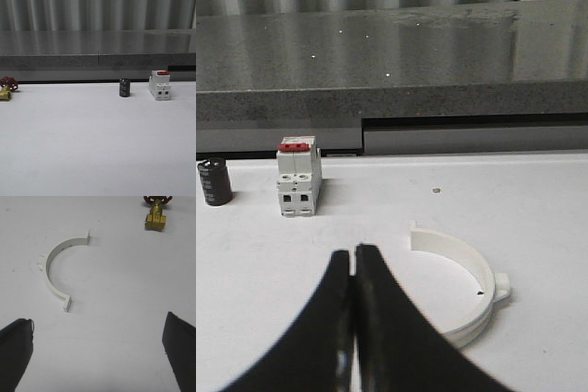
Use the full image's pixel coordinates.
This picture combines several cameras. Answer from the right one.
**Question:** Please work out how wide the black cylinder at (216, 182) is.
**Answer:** Approx. 0.030 m

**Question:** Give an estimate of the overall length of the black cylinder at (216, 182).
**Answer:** Approx. 0.053 m

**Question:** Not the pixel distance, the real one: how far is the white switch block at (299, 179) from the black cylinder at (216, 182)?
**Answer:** Approx. 0.098 m

